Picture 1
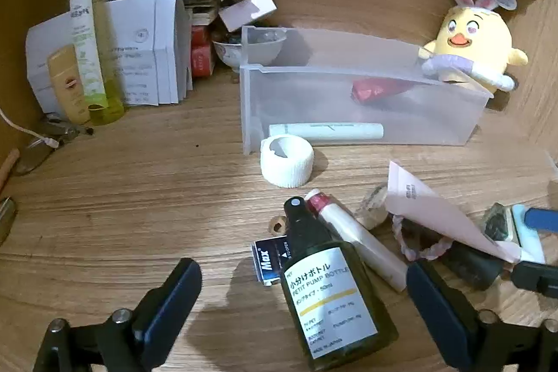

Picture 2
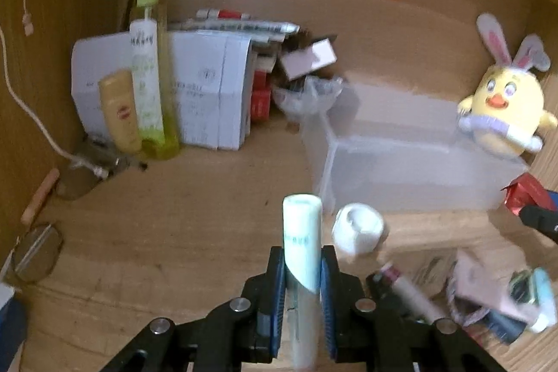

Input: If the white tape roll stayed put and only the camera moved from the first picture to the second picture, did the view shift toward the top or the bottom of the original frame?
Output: the top
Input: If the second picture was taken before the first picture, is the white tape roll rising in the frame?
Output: yes
